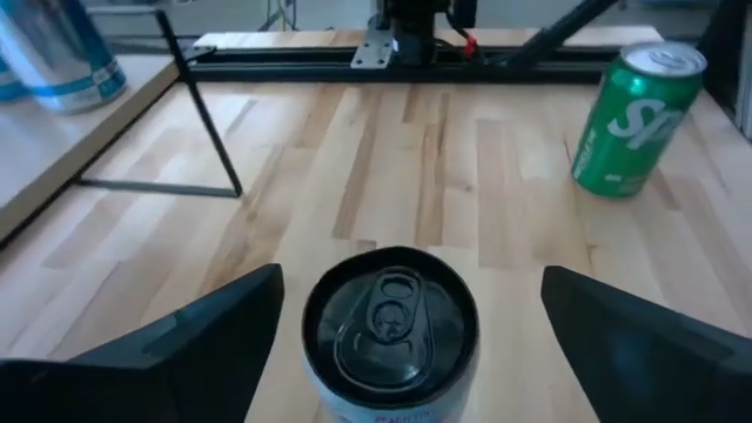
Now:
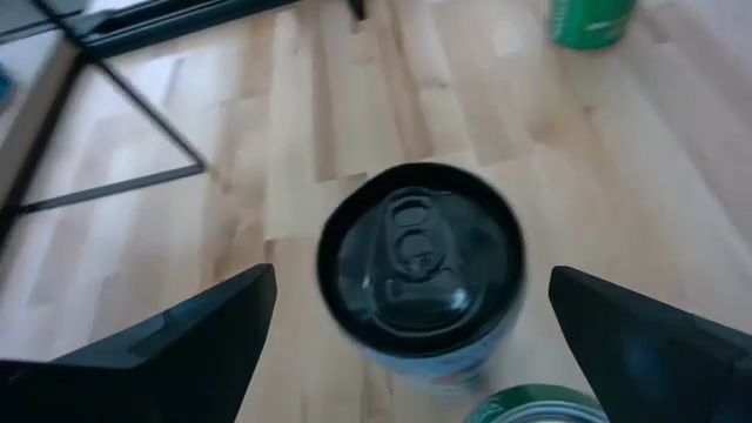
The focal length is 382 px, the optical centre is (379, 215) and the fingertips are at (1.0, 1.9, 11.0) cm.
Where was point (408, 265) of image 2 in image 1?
[379, 327]
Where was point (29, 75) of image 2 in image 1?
[140, 84]
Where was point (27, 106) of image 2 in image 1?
[127, 104]
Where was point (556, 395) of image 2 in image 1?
out of view
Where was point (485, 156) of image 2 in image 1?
[485, 260]
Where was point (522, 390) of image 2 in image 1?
out of view
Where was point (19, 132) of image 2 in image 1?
[113, 122]
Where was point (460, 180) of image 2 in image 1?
[446, 276]
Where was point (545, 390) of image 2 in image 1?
out of view
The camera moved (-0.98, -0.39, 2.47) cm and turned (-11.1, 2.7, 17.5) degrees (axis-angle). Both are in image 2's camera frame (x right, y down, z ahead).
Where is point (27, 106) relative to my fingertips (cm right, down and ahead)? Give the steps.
Match in image 1: (127, 104)
Lens distortion: small
Corrected for the turn = (127, 104) rotated by (11.1, -2.7, -17.5) degrees = (48, 109)
Parallax in x = 48 − 27 = 21 px
Pixels from centre = 48 − 379 = -331 px
Depth = (focal length × move right − pixels from centre × move ahead) / parallax = (382 × (-0.98) − (-331) × 2.47) / 21 = (-374.36 − (-817.57)) / 21 = 443.21 / 21 = 21.1 cm
Right of the camera ≈ -19.7 cm
Down from the camera ≈ -6.1 cm
From the fingertips = (right, down, depth) − fingertips = (-19.7, -6.1, 21.1) − (1.0, 1.9, 11.0) = (-20.7, -8.0, 10.1) cm
If I closed now, would that point be between the fingertips? no
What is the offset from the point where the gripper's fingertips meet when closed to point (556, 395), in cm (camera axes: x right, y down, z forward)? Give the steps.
Match in image 1: out of view, so can't triangulate
Depth by eye ≈ 11.2 cm
Right of the camera = (x − centre x) × depth / focal length = (556 − 379) × 11.2 / 382 = 5.2 cm
Down from the camera = (y − centre y) × depth / focal length = (395 − 215) × 11.2 / 382 = 5.3 cm
From the fingertips = (right, down, depth) − fingertips = (5.2, 5.3, 11.2) − (1.0, 1.9, 11.0) = (4.2, 3.4, 0.2) cm
If I closed now, would that point be between the fingertips? no
